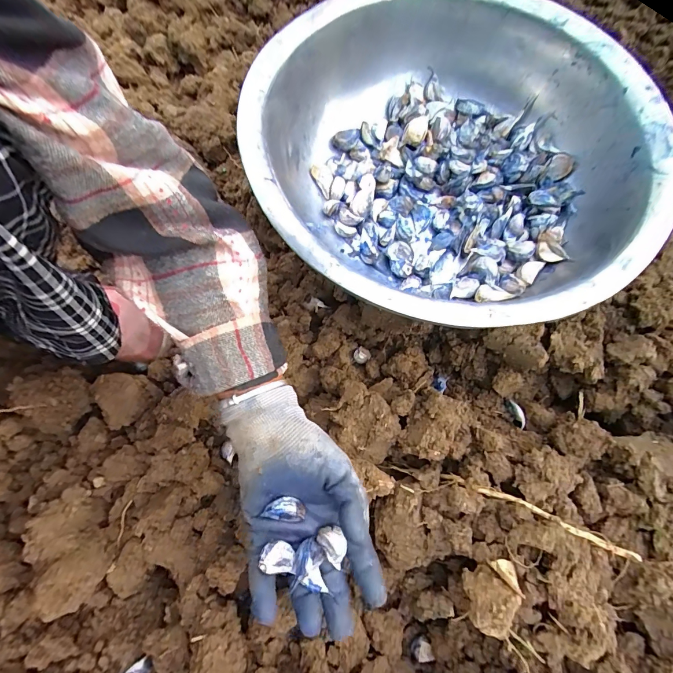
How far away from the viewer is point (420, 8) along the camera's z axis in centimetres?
35.0

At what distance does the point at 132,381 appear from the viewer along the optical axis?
1.427 feet

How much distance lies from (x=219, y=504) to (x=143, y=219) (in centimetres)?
30.7

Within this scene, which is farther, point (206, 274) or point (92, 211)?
point (206, 274)

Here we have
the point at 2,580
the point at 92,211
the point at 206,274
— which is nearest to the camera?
the point at 92,211

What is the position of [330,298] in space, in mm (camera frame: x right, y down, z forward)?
(-8, -52, 468)

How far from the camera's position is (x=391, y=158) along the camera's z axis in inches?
15.72

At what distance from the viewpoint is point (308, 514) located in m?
0.278

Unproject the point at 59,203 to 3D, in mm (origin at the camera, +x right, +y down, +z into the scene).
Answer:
(-154, -74, 199)

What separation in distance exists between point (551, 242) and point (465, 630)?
36.3 cm

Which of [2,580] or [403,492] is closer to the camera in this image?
[403,492]

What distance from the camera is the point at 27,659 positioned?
0.345 meters

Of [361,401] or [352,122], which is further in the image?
[352,122]

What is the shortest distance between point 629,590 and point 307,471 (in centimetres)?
28.6

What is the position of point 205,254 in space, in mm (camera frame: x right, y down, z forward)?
(-96, -61, 261)

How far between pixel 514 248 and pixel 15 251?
0.378 metres

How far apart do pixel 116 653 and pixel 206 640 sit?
14.9 cm

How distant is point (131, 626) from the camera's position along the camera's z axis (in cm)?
37.0

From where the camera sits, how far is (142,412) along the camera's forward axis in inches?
17.06

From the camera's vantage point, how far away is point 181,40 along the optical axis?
658mm

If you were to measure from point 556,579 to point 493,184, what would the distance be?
36.5cm

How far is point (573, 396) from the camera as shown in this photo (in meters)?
0.384

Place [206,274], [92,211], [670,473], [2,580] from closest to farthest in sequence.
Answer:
[92,211] < [206,274] < [670,473] < [2,580]
